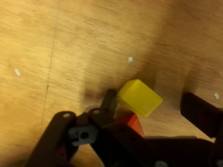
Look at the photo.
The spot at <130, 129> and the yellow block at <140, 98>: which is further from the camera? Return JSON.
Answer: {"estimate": "yellow block at <140, 98>"}
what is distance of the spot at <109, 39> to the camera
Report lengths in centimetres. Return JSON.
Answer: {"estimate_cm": 14.1}
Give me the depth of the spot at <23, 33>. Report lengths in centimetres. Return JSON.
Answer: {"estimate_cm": 14.6}
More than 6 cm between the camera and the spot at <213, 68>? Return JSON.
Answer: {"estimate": true}
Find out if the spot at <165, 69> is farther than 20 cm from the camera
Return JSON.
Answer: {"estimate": false}
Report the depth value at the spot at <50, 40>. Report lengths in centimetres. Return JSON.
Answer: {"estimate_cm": 14.6}
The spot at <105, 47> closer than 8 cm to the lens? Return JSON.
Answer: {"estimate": false}
